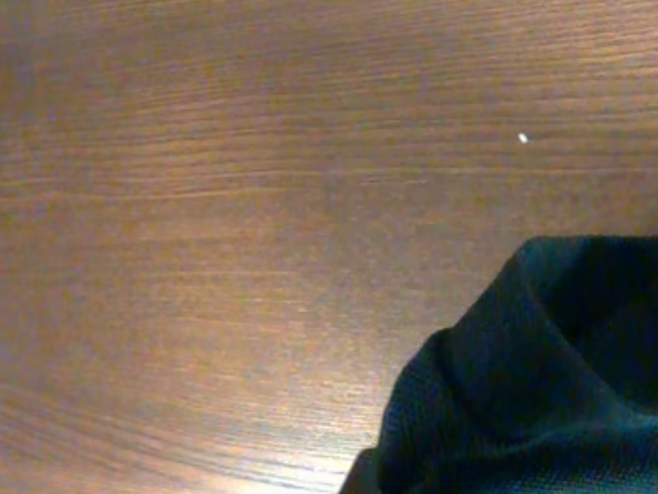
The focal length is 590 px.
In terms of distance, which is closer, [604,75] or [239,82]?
[604,75]

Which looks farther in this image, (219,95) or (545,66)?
(219,95)

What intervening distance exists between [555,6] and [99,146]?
0.28 m

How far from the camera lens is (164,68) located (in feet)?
1.19

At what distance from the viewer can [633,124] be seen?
0.25 m

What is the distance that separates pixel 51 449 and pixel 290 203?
23.8 cm

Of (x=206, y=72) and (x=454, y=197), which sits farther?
(x=206, y=72)

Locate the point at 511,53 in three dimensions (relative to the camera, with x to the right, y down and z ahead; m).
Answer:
(0.086, -0.091, 0.272)

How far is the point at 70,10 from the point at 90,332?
0.20 meters

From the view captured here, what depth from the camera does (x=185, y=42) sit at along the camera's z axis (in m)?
0.35

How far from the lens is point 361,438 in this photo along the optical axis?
30.7 centimetres

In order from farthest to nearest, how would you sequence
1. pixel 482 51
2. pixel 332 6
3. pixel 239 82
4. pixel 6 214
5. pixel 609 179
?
pixel 6 214 > pixel 239 82 > pixel 332 6 > pixel 482 51 > pixel 609 179

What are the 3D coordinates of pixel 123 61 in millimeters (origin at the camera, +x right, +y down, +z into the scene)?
(-122, -111, 376)

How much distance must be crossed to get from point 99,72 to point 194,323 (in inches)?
6.53

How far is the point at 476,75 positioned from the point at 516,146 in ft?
0.13

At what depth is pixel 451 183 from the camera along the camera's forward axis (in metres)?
0.28

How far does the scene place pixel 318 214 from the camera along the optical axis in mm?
317

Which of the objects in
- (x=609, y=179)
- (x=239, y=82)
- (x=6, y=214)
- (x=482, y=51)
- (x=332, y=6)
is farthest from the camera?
(x=6, y=214)

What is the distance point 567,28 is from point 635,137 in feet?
0.19

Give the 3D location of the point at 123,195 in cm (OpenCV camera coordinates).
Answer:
(-12.3, -3.0, 37.6)

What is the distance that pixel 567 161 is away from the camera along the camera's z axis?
0.26 m

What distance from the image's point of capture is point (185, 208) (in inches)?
13.99

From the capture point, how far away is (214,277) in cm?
34.7
